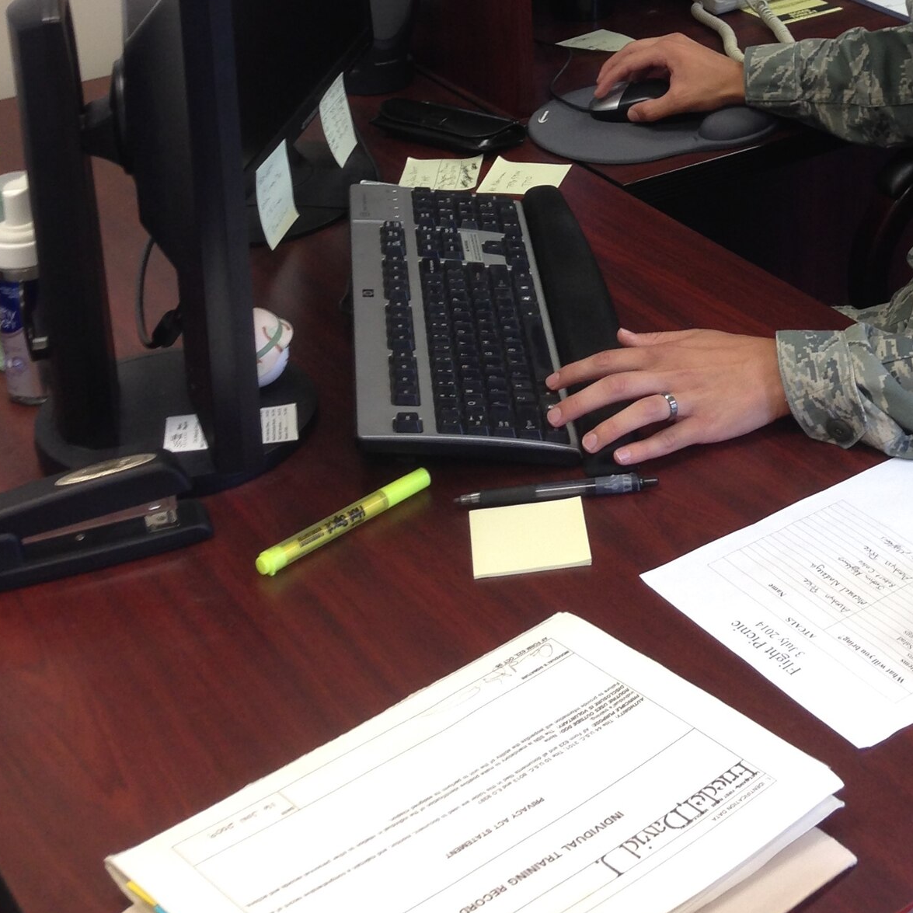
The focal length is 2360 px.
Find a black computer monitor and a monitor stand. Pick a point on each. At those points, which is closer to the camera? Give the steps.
Black computer monitor: pixel (172, 197), depth ≈ 152.2 cm
Monitor stand: pixel (170, 402), depth ≈ 170.1 cm
Depths: 152.2 < 170.1
Closer to the camera: black computer monitor
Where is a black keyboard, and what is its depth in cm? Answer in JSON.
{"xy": [470, 320], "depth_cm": 179.2}
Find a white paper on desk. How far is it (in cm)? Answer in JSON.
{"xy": [871, 589], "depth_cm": 153.9}
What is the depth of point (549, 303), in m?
1.843
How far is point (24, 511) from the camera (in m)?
1.545
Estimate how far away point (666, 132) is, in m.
2.208
